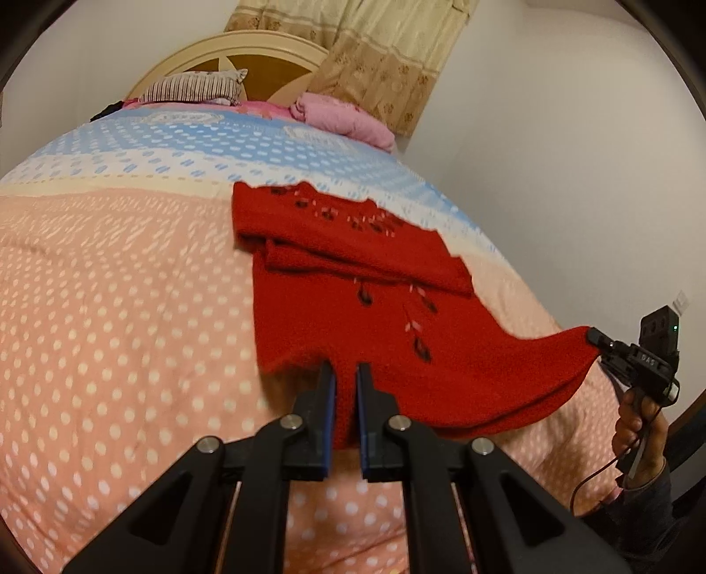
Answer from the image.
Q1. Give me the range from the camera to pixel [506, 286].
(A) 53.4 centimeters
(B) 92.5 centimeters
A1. (A)

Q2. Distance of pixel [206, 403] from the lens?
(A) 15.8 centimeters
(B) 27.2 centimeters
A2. (A)

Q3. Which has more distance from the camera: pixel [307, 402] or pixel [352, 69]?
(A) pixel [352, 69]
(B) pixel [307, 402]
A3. (A)

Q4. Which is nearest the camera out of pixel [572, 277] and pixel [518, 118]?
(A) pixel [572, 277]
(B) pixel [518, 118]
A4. (A)

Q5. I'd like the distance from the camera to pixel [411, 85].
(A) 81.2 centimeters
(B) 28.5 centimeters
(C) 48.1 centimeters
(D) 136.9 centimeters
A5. (D)

